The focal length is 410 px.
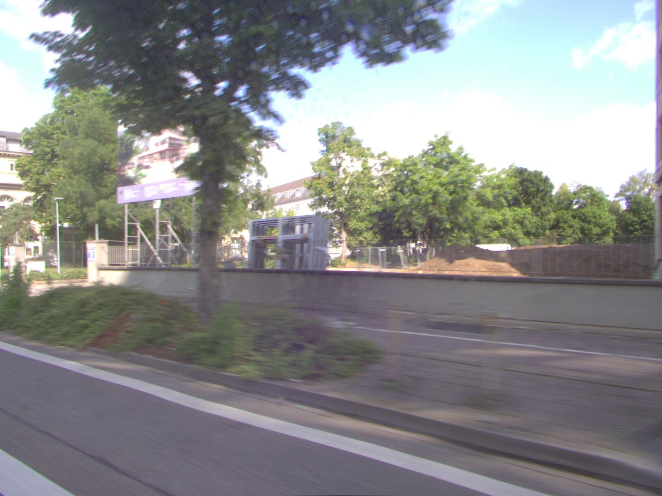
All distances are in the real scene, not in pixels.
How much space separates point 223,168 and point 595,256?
105 feet

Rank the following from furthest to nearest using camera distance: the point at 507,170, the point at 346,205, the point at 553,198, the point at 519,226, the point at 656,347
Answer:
the point at 553,198 > the point at 519,226 > the point at 507,170 > the point at 346,205 > the point at 656,347

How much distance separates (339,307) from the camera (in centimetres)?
1010

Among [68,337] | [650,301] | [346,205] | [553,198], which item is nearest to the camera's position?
[650,301]

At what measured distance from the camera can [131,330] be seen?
7152mm

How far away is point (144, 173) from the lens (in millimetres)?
15592

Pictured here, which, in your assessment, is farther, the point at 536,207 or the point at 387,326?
the point at 536,207

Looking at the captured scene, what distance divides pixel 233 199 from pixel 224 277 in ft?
84.8

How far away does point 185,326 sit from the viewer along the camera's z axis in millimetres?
6845

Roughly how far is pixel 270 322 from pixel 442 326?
375 cm

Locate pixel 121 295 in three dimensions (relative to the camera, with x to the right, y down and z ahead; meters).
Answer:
(-4.30, 0.94, 8.42)

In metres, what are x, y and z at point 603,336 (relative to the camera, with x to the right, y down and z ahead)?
(4.83, 1.51, 7.05)

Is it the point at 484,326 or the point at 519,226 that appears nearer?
the point at 484,326

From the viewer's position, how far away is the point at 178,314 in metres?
7.17

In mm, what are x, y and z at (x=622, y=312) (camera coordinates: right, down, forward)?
(5034, 1072, 6876)

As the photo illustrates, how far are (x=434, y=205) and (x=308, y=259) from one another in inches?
985

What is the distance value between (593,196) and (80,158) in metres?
77.0

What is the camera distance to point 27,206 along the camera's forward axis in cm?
3592

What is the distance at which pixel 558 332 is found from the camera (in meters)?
7.42

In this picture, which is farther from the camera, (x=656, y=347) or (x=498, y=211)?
(x=498, y=211)

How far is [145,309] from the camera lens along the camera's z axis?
791 centimetres

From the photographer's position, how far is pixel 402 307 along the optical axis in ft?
30.0

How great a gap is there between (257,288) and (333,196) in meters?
29.3
